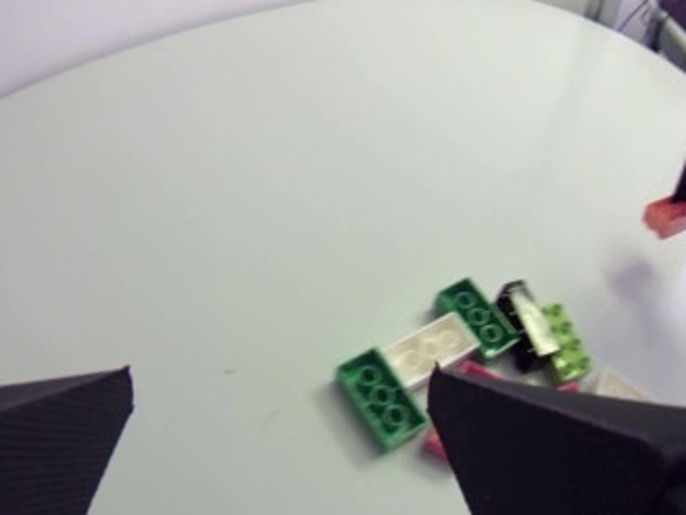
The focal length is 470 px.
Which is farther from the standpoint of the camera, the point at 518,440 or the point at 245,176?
the point at 245,176

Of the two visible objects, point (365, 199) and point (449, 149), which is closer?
point (365, 199)

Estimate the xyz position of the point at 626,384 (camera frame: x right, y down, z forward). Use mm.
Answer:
(230, 99, 320)

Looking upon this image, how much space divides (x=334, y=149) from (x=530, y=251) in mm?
213

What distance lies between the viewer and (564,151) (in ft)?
1.663

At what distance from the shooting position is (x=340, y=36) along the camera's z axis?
0.625 m

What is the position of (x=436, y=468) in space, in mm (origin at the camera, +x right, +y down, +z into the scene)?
(64, 136, 284)

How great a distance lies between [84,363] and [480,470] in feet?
0.994

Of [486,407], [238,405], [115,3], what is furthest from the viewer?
[115,3]

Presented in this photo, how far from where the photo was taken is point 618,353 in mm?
347

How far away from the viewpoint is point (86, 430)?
7.9 cm

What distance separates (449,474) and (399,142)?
32.5 centimetres

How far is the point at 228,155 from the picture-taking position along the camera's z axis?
44.7 centimetres

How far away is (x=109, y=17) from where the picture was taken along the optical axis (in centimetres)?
54.1

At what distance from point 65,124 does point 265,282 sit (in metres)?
0.332

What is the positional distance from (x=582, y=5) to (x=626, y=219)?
3.758ft

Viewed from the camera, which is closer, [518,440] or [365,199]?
[518,440]

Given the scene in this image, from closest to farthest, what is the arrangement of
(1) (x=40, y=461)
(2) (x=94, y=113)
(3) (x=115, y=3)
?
(1) (x=40, y=461), (2) (x=94, y=113), (3) (x=115, y=3)

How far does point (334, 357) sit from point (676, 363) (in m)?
0.313

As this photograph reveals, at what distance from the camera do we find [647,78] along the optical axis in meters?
0.699

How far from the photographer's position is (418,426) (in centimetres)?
27.7

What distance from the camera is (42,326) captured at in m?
0.314

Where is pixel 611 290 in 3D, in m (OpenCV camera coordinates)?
(0.249, 0.030, 0.386)
